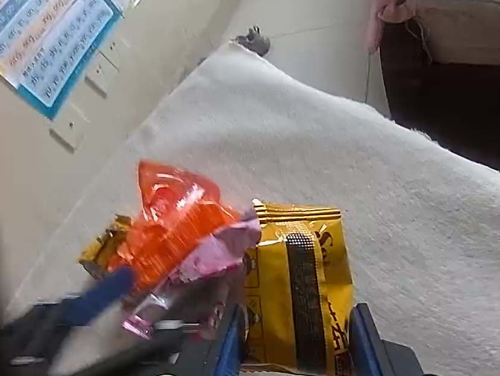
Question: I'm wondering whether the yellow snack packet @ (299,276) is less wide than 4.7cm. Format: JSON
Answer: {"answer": true}

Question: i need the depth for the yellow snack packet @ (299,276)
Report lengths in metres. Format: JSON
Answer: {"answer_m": 0.120}

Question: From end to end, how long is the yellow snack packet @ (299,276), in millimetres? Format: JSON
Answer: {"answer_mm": 58}

